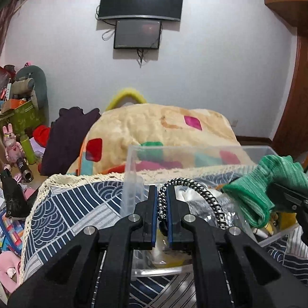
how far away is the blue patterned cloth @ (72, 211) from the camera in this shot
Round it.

about 7 in

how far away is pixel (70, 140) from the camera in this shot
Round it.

about 21 in

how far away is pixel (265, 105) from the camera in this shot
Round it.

about 57 in

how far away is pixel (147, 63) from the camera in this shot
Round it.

about 45 in

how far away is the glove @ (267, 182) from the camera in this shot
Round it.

about 5 in

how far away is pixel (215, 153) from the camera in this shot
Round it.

about 8 in

